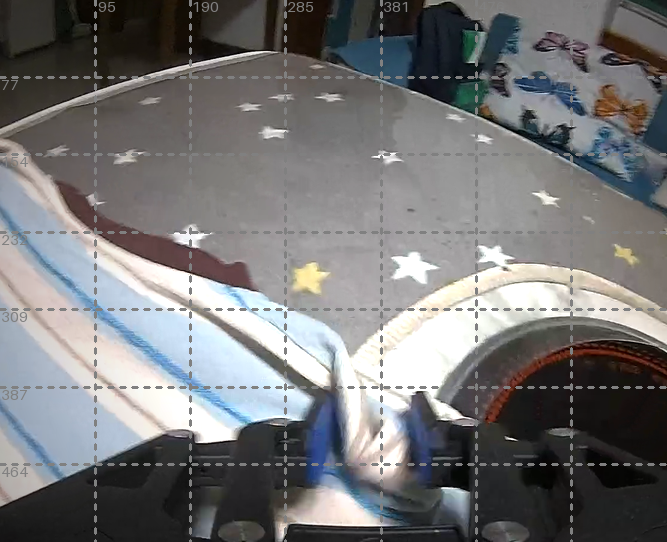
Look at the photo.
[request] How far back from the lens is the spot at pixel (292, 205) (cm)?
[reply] About 30.2cm.
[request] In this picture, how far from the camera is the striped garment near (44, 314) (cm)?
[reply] About 19.0cm.
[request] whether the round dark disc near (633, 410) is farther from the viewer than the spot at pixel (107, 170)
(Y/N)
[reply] N.
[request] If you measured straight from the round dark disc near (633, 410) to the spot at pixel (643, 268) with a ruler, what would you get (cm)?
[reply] About 15.9cm.
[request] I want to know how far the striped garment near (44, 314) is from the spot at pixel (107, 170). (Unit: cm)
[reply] About 16.4cm.
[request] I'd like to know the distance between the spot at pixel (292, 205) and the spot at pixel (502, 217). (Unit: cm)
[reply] About 15.8cm.
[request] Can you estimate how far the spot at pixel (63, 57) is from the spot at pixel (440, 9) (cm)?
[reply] About 326.7cm.
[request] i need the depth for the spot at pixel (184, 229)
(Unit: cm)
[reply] About 26.9cm.
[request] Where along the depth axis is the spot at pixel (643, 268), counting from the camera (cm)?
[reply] About 30.4cm.
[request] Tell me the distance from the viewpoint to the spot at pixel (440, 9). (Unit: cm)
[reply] About 112.9cm.
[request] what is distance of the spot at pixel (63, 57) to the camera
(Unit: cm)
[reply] About 291.9cm.
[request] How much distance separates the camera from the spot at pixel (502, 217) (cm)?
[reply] About 32.6cm.
